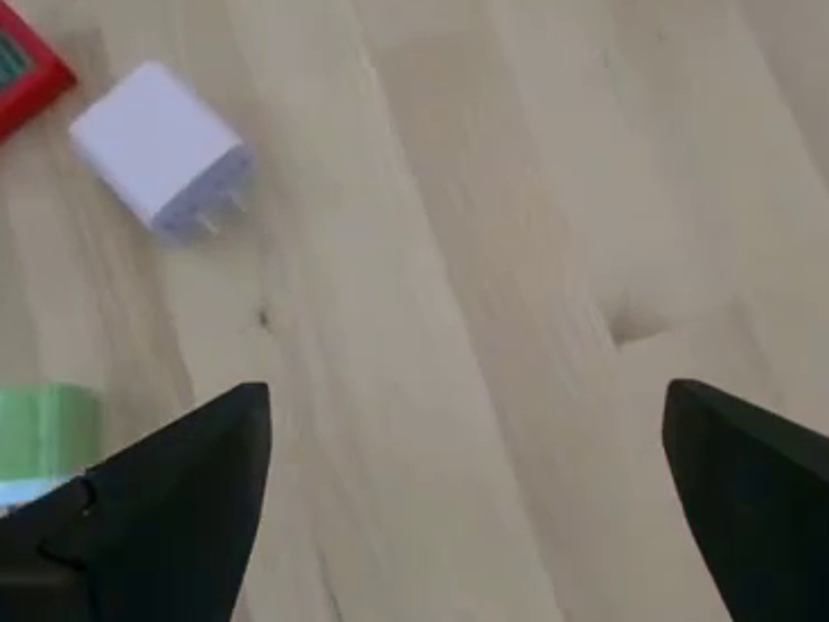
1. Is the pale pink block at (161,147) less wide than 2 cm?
Nope
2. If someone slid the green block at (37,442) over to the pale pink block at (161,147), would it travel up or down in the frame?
Up
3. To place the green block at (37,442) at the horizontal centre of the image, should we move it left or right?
Right
